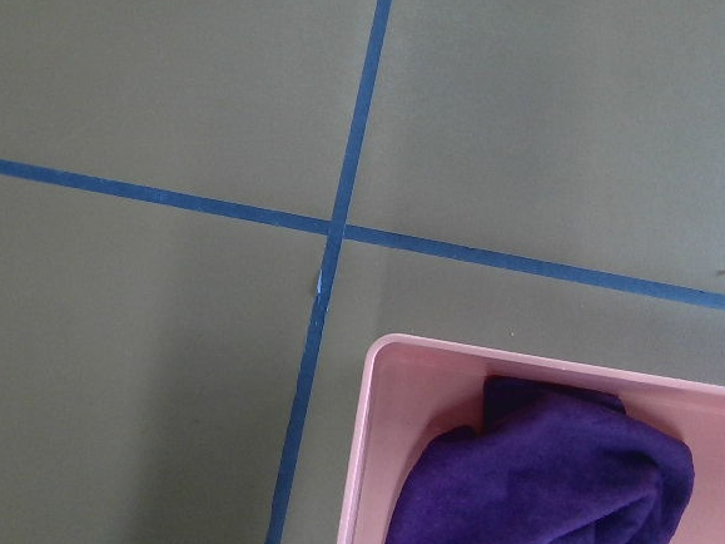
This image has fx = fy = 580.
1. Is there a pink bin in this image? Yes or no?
yes
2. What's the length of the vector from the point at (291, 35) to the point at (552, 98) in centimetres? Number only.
19.3
